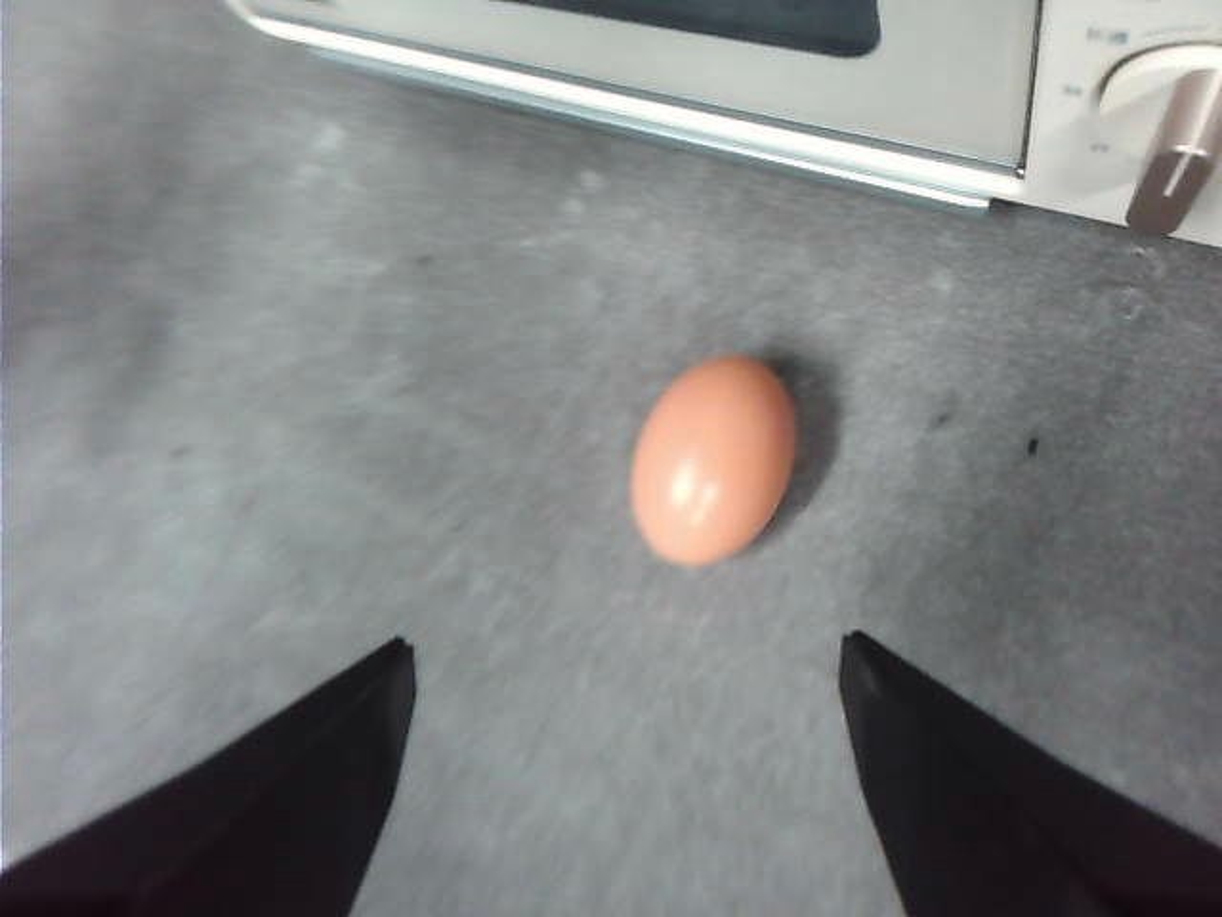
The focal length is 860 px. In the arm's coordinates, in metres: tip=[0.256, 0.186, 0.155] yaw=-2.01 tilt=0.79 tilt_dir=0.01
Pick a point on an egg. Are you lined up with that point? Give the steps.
Egg: at (718, 434)
Going straight down, the gripper lands at: (815, 704)
Offset right in the picture ~ -0.013 m
Offset up in the picture ~ 0.067 m
Picture right, in the arm's axes = (cos(yaw), sin(yaw)) = (cos(-2.01), sin(-2.01)) = (-0.425, -0.905)
Picture up, in the arm's axes = (-sin(yaw), cos(yaw)) = (0.905, -0.425)
Move = offset right * picture right + offset up * picture up = -0.013 * (-0.425, -0.905) + 0.067 * (0.905, -0.425) = (0.066, -0.017) m
Goal = tip + move = (0.256, 0.186) + (0.066, -0.017) = (0.322, 0.169) m
Distance to move = sqrt(0.066**2 + (-0.017)**2) = 0.068 m
Lined up (within 0.02 m)? 0.068 >= 0.02, so no
